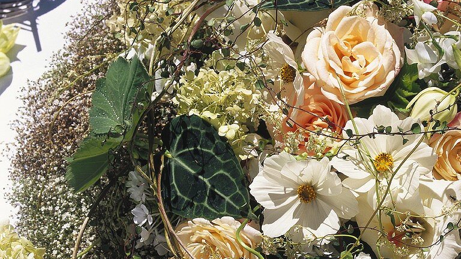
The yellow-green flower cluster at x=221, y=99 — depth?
67.4 cm
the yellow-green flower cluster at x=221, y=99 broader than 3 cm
yep
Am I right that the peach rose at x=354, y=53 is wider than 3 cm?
yep
